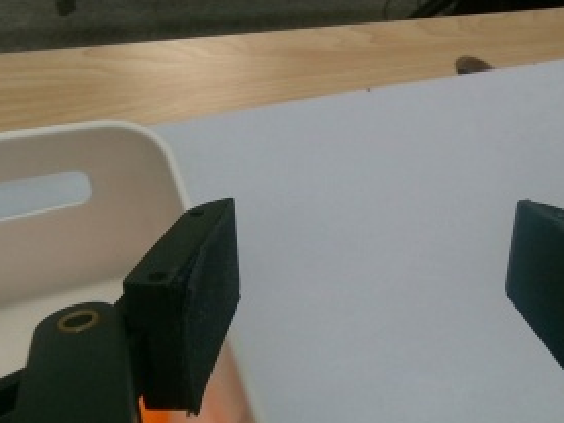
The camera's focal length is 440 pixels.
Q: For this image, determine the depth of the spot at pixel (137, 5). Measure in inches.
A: ~55.8 inches
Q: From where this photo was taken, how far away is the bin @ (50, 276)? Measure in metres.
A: ~0.216 metres
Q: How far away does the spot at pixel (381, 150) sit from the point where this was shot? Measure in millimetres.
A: ~317 millimetres
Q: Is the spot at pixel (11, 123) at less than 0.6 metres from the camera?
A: yes
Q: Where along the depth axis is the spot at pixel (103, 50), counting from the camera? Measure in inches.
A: ~13.8 inches
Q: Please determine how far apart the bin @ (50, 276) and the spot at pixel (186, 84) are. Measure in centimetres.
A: ~18.7 centimetres
